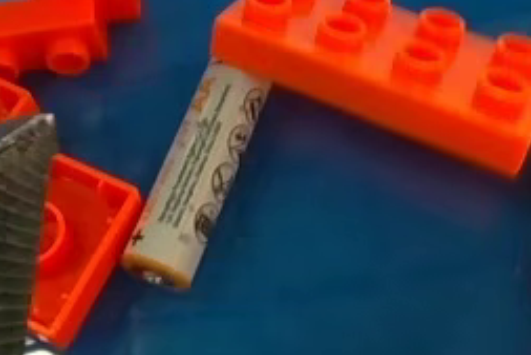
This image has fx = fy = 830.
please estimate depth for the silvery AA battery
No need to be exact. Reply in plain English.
Close to 15 cm.
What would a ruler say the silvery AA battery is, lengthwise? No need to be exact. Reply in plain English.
I'd guess 4 cm.
